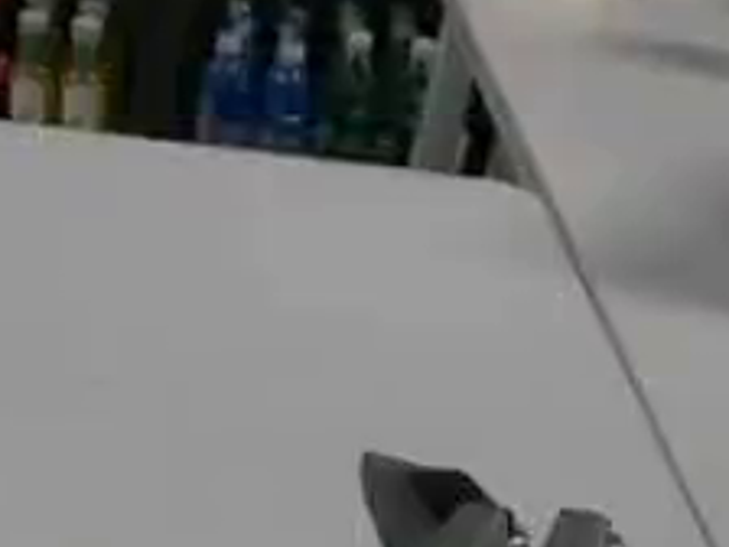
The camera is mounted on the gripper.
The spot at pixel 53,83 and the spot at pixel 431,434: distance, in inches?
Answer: 41.3 inches
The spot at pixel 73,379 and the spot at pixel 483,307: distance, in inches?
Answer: 8.1 inches
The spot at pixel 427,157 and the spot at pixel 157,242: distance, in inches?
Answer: 29.1 inches
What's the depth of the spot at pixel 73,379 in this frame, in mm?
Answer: 424 millimetres
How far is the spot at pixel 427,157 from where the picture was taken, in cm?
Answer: 123.4 centimetres
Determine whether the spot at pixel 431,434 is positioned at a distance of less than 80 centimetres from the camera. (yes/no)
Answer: Yes
